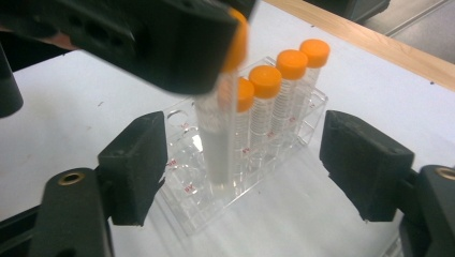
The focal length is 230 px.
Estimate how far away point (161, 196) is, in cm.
22.6
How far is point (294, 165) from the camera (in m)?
0.241
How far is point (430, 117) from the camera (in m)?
0.274
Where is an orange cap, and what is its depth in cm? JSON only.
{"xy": [314, 47], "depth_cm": 16.2}
